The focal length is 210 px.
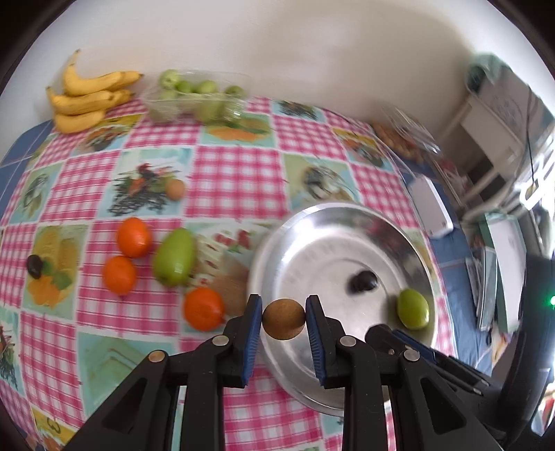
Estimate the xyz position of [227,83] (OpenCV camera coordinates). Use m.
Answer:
(-0.107, -0.318, 0.322)

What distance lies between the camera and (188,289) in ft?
0.614

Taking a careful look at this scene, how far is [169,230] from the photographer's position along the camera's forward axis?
20.6 cm

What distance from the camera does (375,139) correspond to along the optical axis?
0.424 m

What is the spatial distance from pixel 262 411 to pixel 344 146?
41.6 centimetres

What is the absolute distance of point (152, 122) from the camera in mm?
273

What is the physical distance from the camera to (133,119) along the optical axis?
27.1 cm

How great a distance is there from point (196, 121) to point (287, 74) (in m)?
0.225

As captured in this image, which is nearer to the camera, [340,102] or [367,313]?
[367,313]

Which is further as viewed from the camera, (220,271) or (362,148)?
(362,148)

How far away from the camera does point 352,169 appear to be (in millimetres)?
332

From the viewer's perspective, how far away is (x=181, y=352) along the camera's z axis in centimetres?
15.9

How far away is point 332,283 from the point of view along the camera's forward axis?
0.752 ft

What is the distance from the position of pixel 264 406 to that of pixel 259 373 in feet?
0.112

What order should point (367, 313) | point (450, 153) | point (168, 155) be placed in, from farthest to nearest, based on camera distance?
point (450, 153) > point (168, 155) > point (367, 313)

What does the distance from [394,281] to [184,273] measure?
249 millimetres

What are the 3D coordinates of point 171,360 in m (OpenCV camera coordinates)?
(-0.043, 0.046, 0.067)

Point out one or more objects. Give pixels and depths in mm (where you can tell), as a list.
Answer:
- dark plum [35, 265]
- small round brown fruit [283, 318]: 111 mm
- steel bowl [312, 221]: 233 mm
- checked tablecloth [236, 180]: 257 mm
- green fruit [174, 256]: 166 mm
